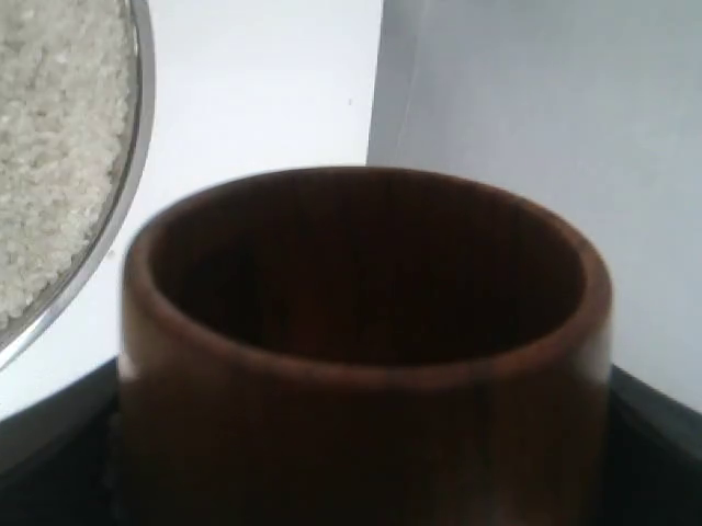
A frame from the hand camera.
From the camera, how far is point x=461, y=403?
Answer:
59 mm
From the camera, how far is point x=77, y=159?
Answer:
205 mm
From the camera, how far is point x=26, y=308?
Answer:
202 mm
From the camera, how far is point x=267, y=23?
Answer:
318 mm
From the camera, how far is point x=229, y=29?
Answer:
295 mm
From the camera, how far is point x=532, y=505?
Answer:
67 mm
